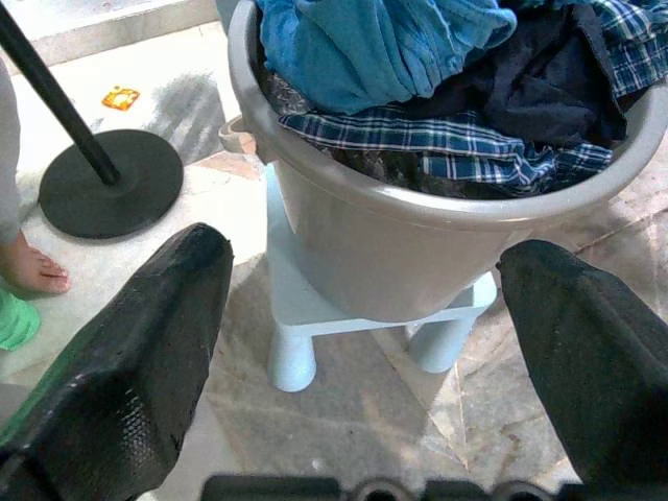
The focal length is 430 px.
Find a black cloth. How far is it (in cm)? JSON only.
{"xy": [541, 88], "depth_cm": 26.5}
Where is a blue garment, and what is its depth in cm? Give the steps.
Location: (356, 56)
Edges: (266, 56), (476, 56)
Apparent size = 476 - 266 = 210 px
Physical size ≈ 12.6 cm
Depth = focal length · physical size / apparent size = 430 · 12.6 / 210 = 25.8 cm
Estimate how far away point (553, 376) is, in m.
0.083
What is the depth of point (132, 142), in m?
0.977
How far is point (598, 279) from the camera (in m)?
0.075
